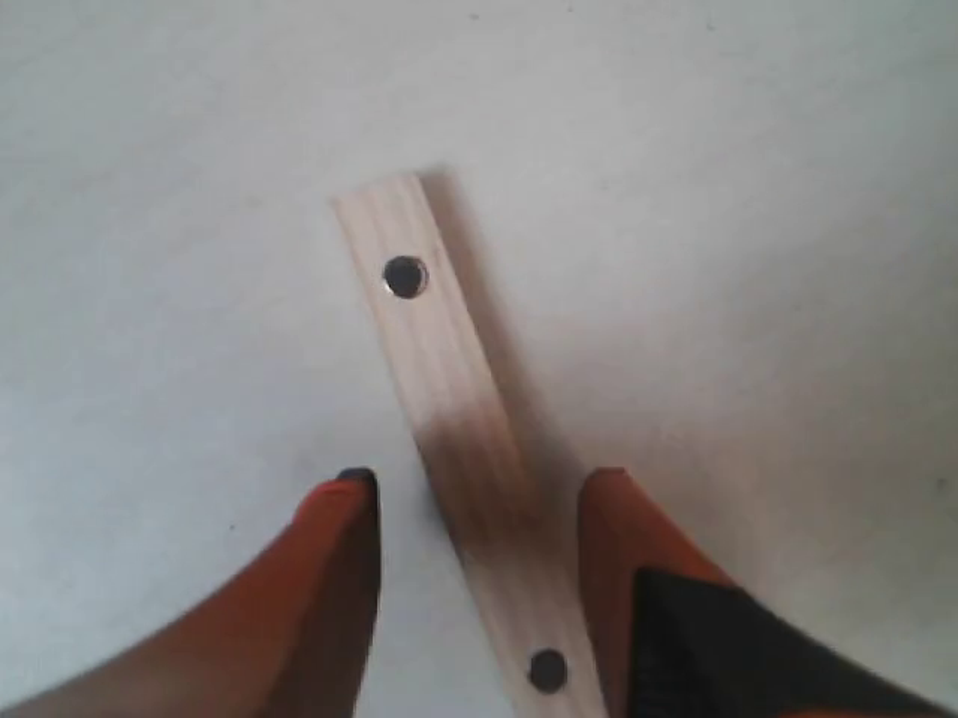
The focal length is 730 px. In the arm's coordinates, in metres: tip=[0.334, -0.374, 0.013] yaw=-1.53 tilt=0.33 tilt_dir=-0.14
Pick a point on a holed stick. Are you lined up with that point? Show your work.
Holed stick: pixel (451, 434)
Going straight down, the gripper lands at: (482, 505)
Gap right in the image: about -0.006 m
Gap up in the image: about 0.011 m
Image right, in the arm's axes = (cos(yaw), sin(yaw)) = (cos(-1.53), sin(-1.53)) = (0.041, -0.999)
Image up, in the arm's axes = (-sin(yaw), cos(yaw)) = (0.999, 0.041)
Move = gap right * image right + gap up * image up = -0.006 * (0.041, -0.999) + 0.011 * (0.999, 0.041) = (0.011, 0.006) m
Goal = tip + move = (0.334, -0.374) + (0.011, 0.006) = (0.345, -0.368) m
Length of the move = sqrt(0.011^2 + 0.006^2) = 0.013 m
Lined up (within 0.02 m)? 0.013 < 0.02, so yes
